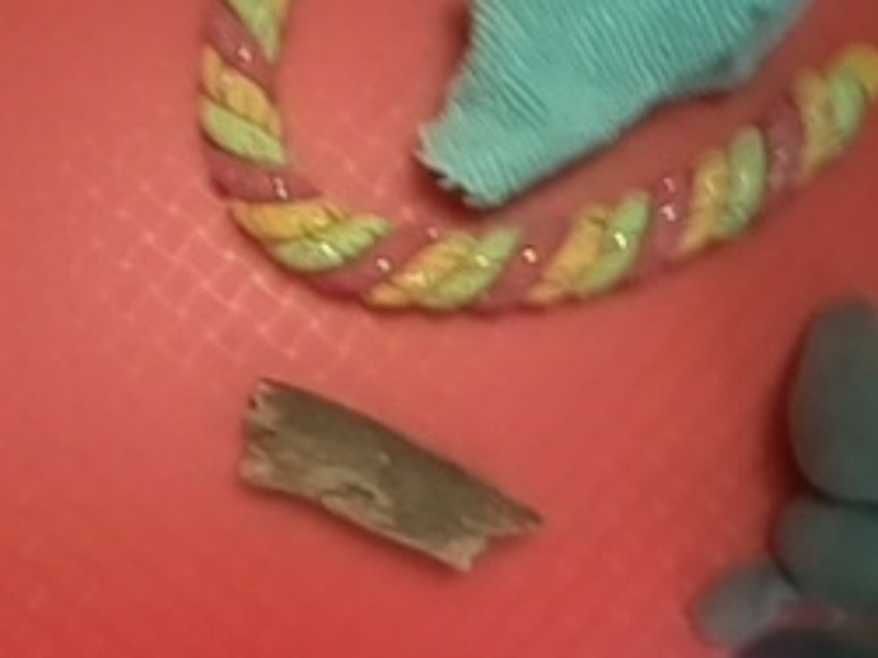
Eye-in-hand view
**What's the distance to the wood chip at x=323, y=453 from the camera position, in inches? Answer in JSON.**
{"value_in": 9.8}

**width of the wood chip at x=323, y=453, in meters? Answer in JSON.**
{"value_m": 0.022}

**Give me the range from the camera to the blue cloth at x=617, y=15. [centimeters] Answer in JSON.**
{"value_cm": 23.9}

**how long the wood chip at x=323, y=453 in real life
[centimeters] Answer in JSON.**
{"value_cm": 6.3}

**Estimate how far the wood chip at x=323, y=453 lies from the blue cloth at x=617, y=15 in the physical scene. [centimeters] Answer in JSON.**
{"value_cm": 11.1}

